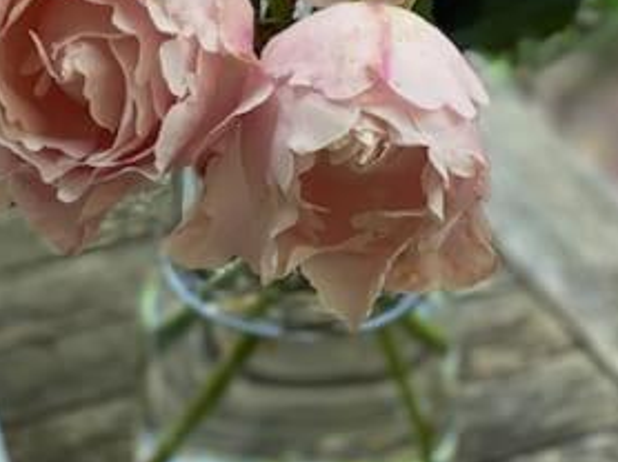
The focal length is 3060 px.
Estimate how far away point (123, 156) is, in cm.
74.1
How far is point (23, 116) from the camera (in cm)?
74.3
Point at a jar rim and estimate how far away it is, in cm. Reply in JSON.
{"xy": [272, 325], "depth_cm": 93.6}
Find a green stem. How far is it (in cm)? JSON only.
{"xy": [201, 403], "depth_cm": 95.0}
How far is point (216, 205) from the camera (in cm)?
75.6
